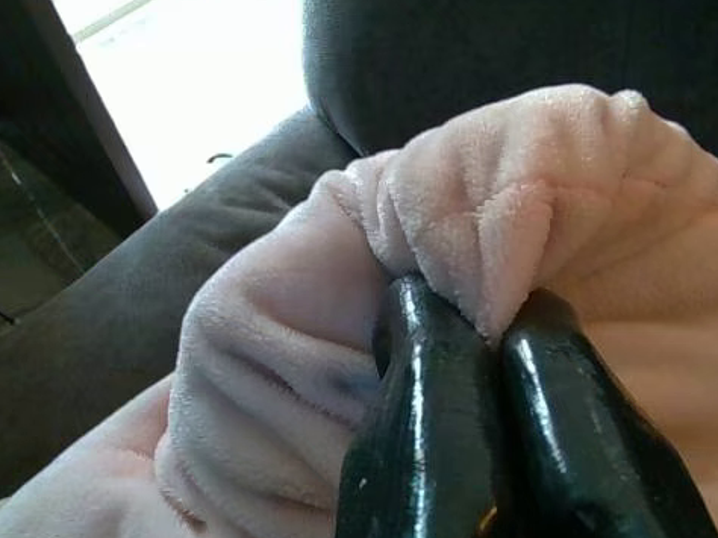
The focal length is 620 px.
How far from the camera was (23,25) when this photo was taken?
0.91 m

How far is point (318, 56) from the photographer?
1.633ft

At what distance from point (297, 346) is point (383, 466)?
4.6 cm

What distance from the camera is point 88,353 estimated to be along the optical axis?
389 mm

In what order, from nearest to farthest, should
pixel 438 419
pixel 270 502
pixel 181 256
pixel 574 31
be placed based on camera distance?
1. pixel 438 419
2. pixel 270 502
3. pixel 574 31
4. pixel 181 256

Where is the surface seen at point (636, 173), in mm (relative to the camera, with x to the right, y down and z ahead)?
(49, -17, 104)

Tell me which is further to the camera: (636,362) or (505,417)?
(636,362)

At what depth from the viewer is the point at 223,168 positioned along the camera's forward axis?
534mm

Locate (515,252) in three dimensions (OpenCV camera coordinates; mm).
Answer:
(21, -2, 80)

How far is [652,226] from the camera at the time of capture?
0.347ft

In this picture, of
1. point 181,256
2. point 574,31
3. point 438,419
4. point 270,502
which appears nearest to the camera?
point 438,419

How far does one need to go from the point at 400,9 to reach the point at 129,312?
274 millimetres

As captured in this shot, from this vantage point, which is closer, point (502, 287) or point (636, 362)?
point (502, 287)

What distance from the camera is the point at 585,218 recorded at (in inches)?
3.57

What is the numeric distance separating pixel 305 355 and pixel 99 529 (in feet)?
0.18

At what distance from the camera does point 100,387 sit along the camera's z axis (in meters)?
0.37

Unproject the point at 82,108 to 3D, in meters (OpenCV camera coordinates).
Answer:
(-0.418, -0.243, 0.957)

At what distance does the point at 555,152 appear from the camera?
9.2 cm

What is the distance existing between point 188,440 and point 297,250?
1.53 inches

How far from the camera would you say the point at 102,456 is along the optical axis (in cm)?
13.3

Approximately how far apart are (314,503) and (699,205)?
0.288 ft

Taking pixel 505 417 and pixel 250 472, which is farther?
pixel 250 472
